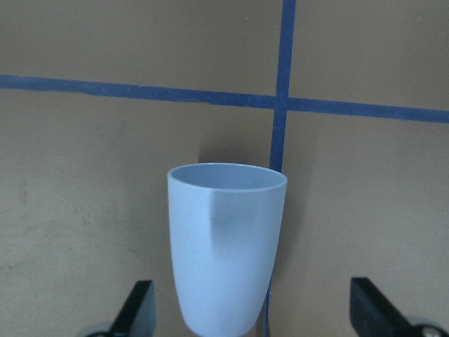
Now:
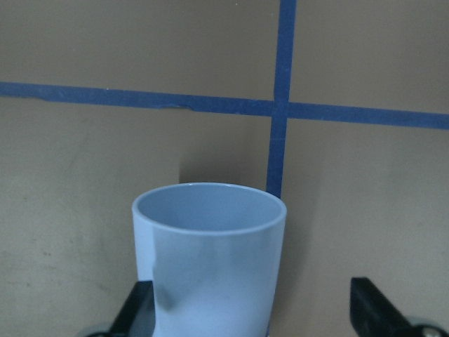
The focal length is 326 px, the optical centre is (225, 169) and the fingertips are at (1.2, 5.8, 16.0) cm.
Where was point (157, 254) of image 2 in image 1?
[189, 209]
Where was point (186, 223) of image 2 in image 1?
[212, 186]
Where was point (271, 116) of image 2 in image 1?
[274, 108]
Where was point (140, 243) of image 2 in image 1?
[176, 202]
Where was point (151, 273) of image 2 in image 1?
[183, 226]
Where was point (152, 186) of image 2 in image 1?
[178, 164]
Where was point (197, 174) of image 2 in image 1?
[213, 157]
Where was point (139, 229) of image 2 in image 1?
[174, 191]
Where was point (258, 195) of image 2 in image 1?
[263, 172]
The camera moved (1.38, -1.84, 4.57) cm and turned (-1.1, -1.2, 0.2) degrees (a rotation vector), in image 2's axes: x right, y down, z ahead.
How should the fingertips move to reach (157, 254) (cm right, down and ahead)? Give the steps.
In image 1: (189, 209)
Lens distortion: small
Without the rotation = (189, 209) rotated by (1.1, 1.2, -0.2) degrees = (196, 203)
Parallax in y = 203 - 254 = -51 px
Pixels from centre = 203 - 169 = 34 px
Depth = (focal length × move down - pixels from centre × move ahead) / parallax = (326 × (-1.84) - 34 × 4.57) / (-51) = (-599.84 - 155.38) / (-51) = -755.22 / (-51) = 14.8 cm
Right of the camera = (x - centre x) × depth / focal length = (157 - 225) × 14.8 / 326 = -3.1 cm
Down from the camera = (y - centre y) × depth / focal length = (254 - 169) × 14.8 / 326 = 3.9 cm
Offset = (right, down, depth) - fingertips = (-3.1, 3.9, 14.8) - (1.2, 5.8, 16.0) = (-4.3, -1.9, -1.2) cm
Between the fingers? no
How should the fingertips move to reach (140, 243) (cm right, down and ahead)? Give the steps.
In image 1: (176, 202)
Lens distortion: small
Without the rotation = (176, 202) rotated by (1.1, 1.2, -0.2) degrees = (183, 196)
Parallax in y = 196 - 243 = -47 px
Pixels from centre = 196 - 169 = 27 px
Depth = (focal length × move down - pixels from centre × move ahead) / parallax = (326 × (-1.84) - 27 × 4.57) / (-47) = (-599.84 - 123.39) / (-47) = -723.23 / (-47) = 15.4 cm
Right of the camera = (x - centre x) × depth / focal length = (140 - 225) × 15.4 / 326 = -4.0 cm
Down from the camera = (y - centre y) × depth / focal length = (243 - 169) × 15.4 / 326 = 3.5 cm
Offset = (right, down, depth) - fingertips = (-4.0, 3.5, 15.4) - (1.2, 5.8, 16.0) = (-5.2, -2.3, -0.6) cm
Between the fingers? no
